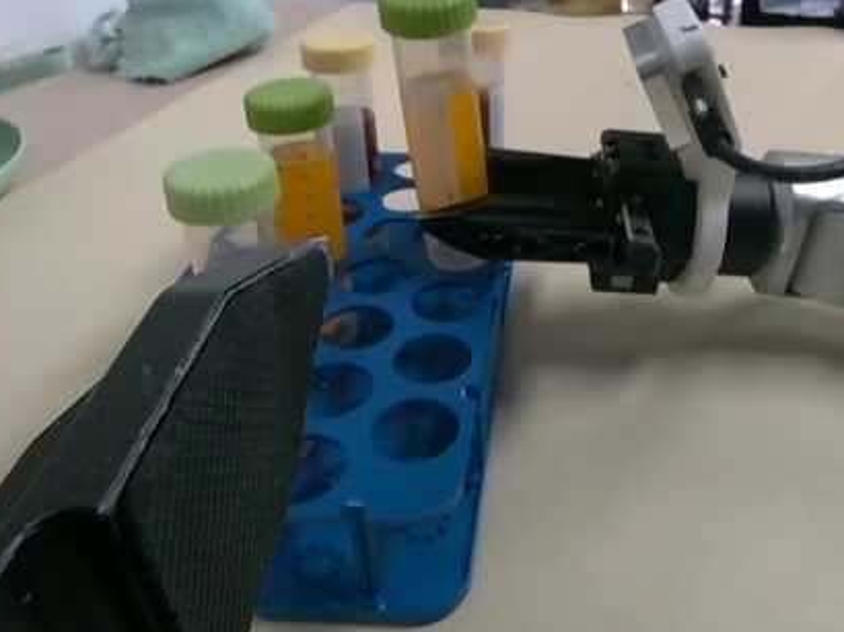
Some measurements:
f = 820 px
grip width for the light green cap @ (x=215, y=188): 1.3 inches.
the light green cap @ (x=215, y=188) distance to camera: 9.7 inches.
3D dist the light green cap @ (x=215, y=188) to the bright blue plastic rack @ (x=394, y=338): 3.3 inches.
